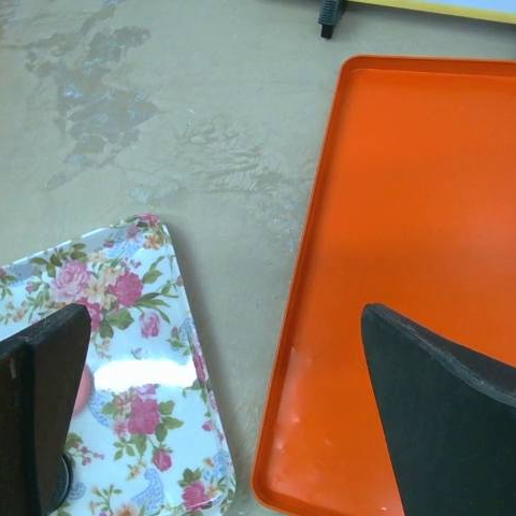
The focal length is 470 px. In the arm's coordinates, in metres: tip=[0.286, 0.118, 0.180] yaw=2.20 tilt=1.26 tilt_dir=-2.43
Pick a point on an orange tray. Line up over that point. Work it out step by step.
Orange tray: pixel (481, 223)
Spot straight below the gripper: (290, 375)
Offset right in the image ~ 0.130 m
Offset up in the image ~ 0.093 m
Image right, in the arm's axes = (cos(yaw), sin(yaw)) = (cos(2.20), sin(2.20)) = (-0.589, 0.808)
Image up, in the arm's axes = (-sin(yaw), cos(yaw)) = (-0.808, -0.589)
Move = offset right * image right + offset up * image up = 0.130 * (-0.589, 0.808) + 0.093 * (-0.808, -0.589) = (-0.152, 0.050) m
New position = tip + move = (0.286, 0.118) + (-0.152, 0.050) = (0.134, 0.168) m
Distance to move = sqrt((-0.152)**2 + 0.050**2) = 0.160 m
Lined up already (within 0.02 m)? 0.160 >= 0.02, so no
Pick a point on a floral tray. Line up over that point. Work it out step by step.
Floral tray: pixel (145, 445)
Spot straight below the gripper: (290, 375)
Offset right in the image ~ -0.098 m
Offset up in the image ~ -0.043 m
Image right, in the arm's axes = (cos(yaw), sin(yaw)) = (cos(2.20), sin(2.20)) = (-0.589, 0.808)
Image up, in the arm's axes = (-sin(yaw), cos(yaw)) = (-0.808, -0.589)
Move = offset right * image right + offset up * image up = -0.098 * (-0.589, 0.808) + (-0.043) * (-0.808, -0.589) = (0.092, -0.054) m
New position = tip + move = (0.286, 0.118) + (0.092, -0.054) = (0.378, 0.064) m
Distance to move = sqrt(0.092**2 + (-0.054)**2) = 0.107 m
Lined up already (within 0.02 m)? 0.107 >= 0.02, so no
